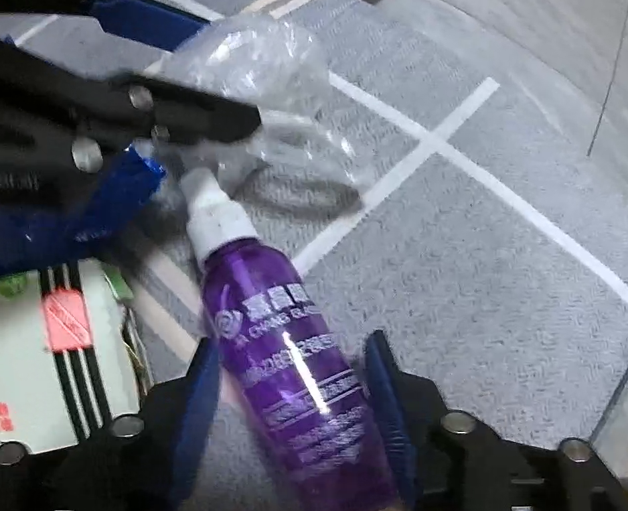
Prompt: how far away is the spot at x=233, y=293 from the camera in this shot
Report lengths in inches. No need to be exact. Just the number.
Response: 5

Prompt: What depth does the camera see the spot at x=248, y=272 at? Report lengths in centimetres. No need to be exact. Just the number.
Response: 12

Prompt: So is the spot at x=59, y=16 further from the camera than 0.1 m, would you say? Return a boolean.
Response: true

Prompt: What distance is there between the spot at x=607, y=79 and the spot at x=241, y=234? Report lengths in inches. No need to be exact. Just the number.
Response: 30

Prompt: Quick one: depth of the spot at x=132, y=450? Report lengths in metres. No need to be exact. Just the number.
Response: 0.07

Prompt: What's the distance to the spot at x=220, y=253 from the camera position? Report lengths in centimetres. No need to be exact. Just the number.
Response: 12

